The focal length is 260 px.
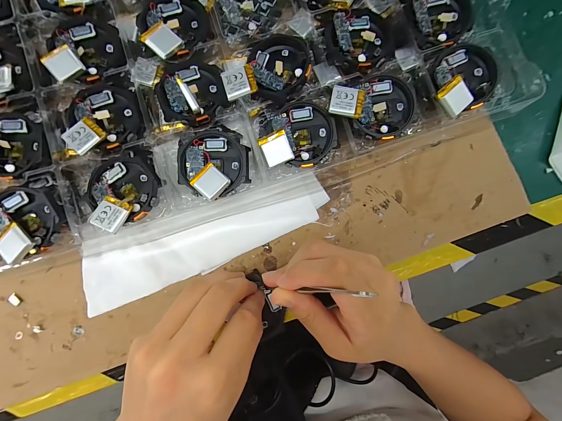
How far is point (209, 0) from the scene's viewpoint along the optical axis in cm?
22.1

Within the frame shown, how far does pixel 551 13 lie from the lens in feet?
0.804

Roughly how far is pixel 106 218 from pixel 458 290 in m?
1.173

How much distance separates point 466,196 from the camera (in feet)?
0.750

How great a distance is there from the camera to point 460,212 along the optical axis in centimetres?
22.6

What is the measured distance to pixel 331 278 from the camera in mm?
136

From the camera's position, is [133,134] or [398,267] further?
[398,267]

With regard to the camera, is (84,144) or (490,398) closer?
(84,144)

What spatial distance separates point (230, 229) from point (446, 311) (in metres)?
1.083

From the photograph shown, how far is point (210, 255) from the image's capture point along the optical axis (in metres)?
0.218

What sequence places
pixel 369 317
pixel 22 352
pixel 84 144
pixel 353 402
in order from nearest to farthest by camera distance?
pixel 369 317
pixel 84 144
pixel 22 352
pixel 353 402

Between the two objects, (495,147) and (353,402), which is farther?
(353,402)

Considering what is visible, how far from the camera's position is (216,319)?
6.00 inches

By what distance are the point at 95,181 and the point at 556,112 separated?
1.312ft

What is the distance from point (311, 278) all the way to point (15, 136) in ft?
0.810

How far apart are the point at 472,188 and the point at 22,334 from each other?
1.307 feet

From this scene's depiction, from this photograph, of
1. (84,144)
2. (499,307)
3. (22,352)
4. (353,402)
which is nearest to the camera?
(84,144)

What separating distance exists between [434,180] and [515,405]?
0.222 meters

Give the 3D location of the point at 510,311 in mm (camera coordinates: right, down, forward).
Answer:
(884, 388, 996)

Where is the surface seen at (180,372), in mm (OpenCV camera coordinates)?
(-49, 79, 127)

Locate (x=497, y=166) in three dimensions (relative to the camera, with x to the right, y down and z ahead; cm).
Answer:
(19.1, -3.9, 23.0)

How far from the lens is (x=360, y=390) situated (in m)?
0.307

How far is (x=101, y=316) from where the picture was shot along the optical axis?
0.216 m
